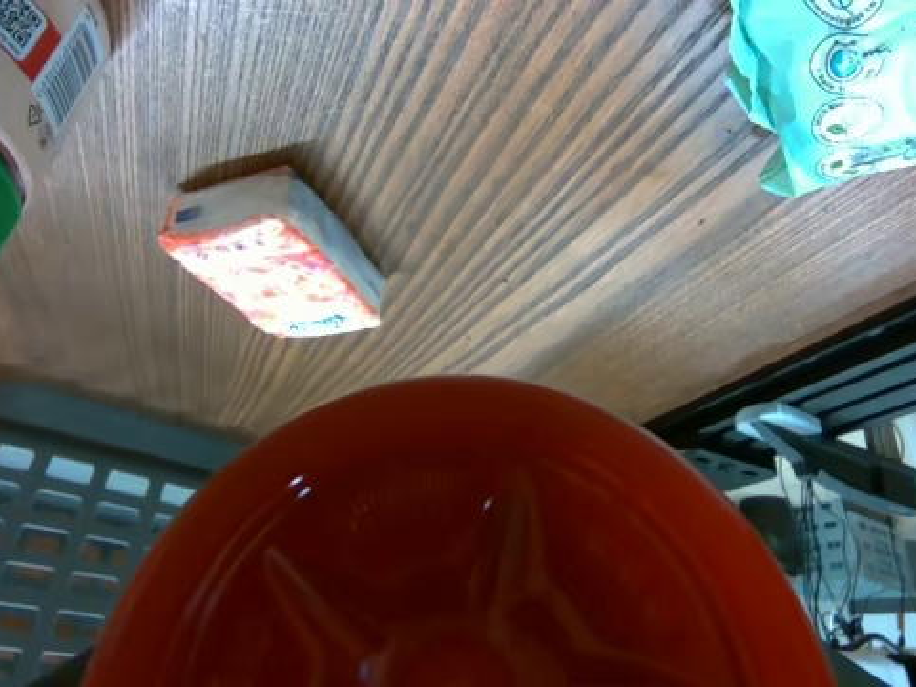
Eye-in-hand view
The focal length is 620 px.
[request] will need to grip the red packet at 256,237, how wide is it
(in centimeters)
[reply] 7.8 centimeters
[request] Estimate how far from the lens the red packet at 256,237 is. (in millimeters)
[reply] 209 millimeters
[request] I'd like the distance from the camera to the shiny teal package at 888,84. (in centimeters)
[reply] 13.3 centimeters
